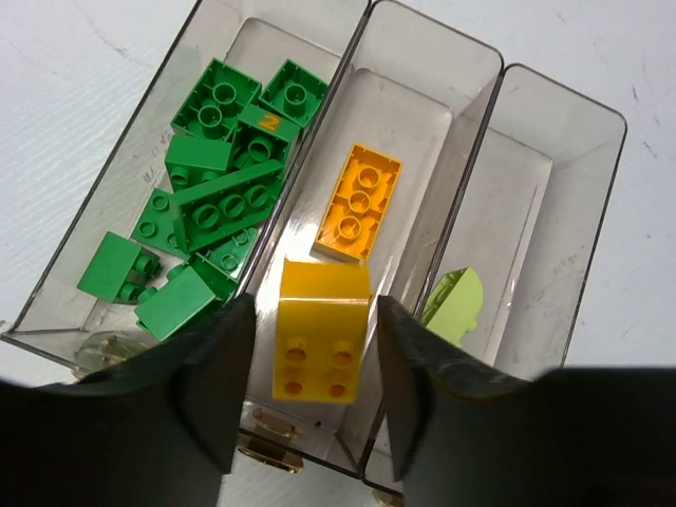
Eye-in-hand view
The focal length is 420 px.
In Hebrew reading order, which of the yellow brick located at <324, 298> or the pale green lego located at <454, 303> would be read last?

the yellow brick

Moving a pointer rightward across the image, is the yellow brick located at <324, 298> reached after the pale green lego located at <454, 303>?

no

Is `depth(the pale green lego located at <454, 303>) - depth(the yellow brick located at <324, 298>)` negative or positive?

positive

